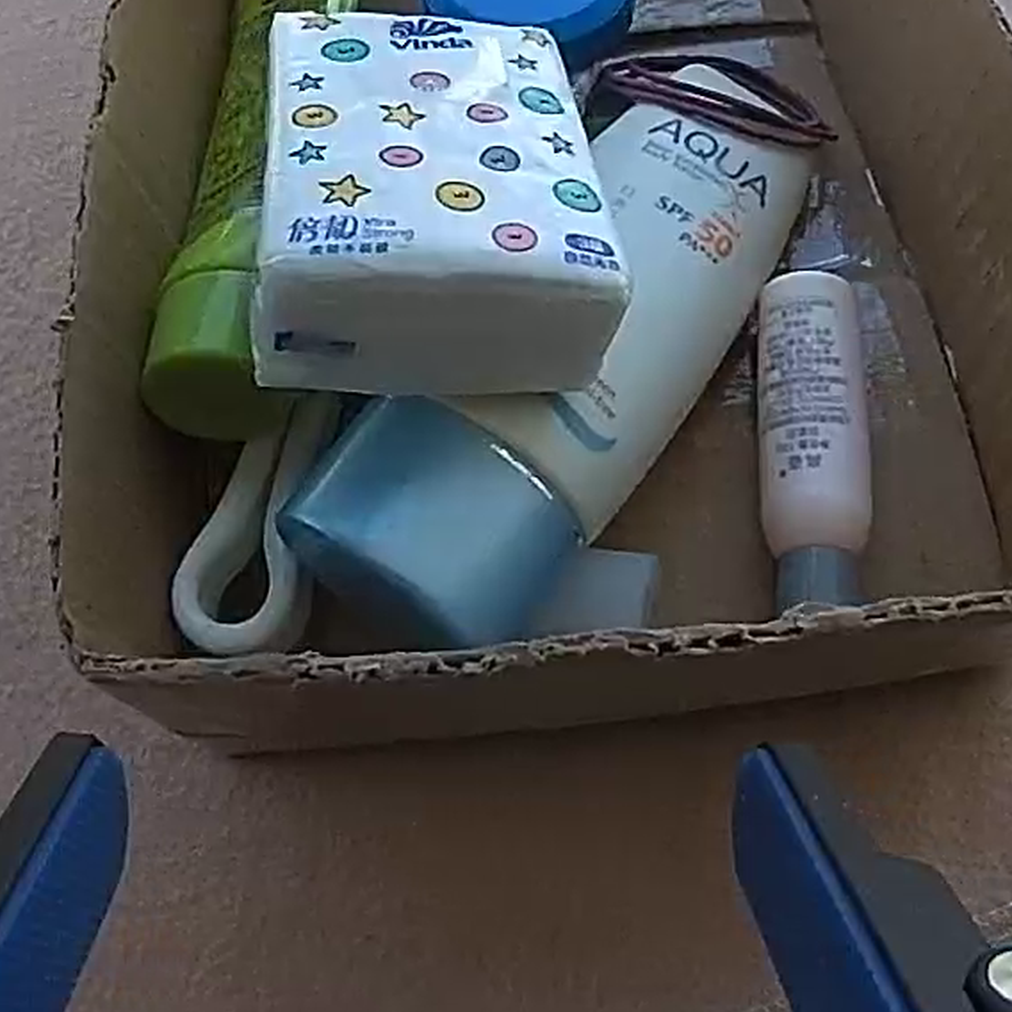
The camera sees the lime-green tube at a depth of nineteen centimetres.
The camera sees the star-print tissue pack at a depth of sixteen centimetres.
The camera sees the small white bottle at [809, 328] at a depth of twenty centimetres.
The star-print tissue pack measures five centimetres across.
